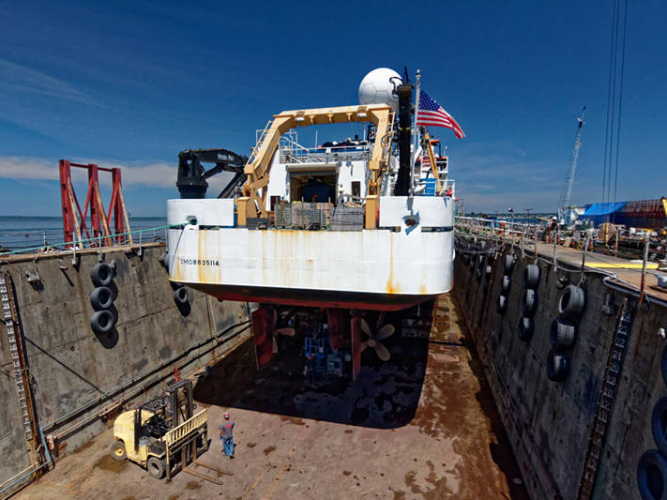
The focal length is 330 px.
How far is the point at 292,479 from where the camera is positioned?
29.5 feet

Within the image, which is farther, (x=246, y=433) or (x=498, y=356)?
(x=498, y=356)

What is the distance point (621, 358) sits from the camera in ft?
20.5

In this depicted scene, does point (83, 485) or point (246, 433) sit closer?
point (83, 485)

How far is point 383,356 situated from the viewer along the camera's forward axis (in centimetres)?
1468

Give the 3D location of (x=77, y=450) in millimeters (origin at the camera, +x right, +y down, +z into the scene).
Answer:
(-7938, 6211, 10074)

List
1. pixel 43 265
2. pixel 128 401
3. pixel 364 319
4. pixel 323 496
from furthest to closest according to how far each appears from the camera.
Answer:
pixel 364 319 > pixel 128 401 > pixel 43 265 > pixel 323 496

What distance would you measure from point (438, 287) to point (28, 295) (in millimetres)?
12108

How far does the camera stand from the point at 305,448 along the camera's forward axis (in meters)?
10.2

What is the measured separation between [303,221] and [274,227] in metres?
1.06

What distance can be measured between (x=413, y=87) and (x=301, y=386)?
40.2 feet

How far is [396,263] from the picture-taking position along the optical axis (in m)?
9.36

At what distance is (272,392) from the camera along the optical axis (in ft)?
44.1

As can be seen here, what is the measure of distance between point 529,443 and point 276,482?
22.4 feet

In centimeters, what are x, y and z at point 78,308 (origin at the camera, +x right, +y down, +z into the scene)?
(-856, 194, 1090)

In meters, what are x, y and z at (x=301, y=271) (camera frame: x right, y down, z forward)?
(-0.96, 0.64, 9.85)

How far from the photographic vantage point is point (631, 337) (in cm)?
617

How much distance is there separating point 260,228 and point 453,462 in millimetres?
8850

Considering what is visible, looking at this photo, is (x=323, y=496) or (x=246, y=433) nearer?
(x=323, y=496)

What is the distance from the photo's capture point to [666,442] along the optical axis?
4719mm

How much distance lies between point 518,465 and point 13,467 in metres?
13.8

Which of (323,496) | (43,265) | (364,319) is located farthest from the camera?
(364,319)

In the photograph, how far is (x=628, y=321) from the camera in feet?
20.5
